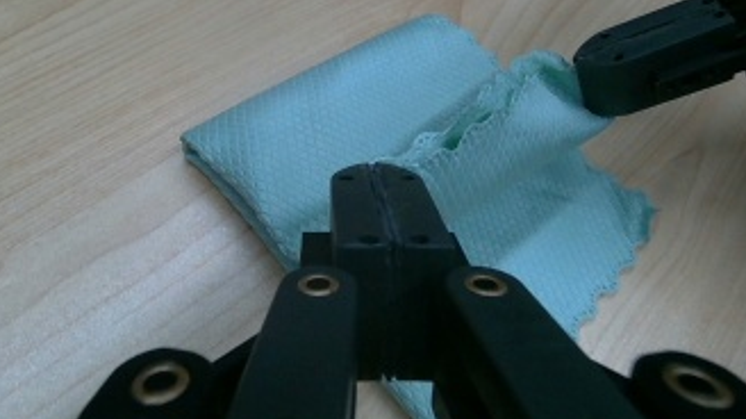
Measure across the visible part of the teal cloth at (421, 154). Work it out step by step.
Real size ≈ 16.2 cm
Edge pixels: (229, 109), (652, 210)
Size in pixels = √((652 - 229)² + (210 - 109)²) = 435 px
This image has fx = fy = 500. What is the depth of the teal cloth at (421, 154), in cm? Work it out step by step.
Depth = focal length × real size / size in pixels = 500 × 16.2 / 435 = 18.6 cm
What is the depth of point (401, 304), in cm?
7.9
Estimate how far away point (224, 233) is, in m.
0.16
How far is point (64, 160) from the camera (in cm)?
16.4
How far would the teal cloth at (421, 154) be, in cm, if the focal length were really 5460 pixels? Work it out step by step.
Depth = focal length × real size / size in pixels = 5460 × 16.2 / 435 = 203.3 cm
